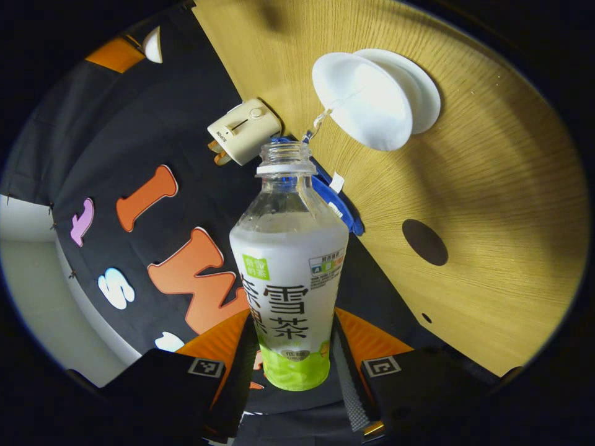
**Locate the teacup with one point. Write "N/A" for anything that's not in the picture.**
x=363, y=102

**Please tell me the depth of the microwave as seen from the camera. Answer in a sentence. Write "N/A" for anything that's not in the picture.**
N/A

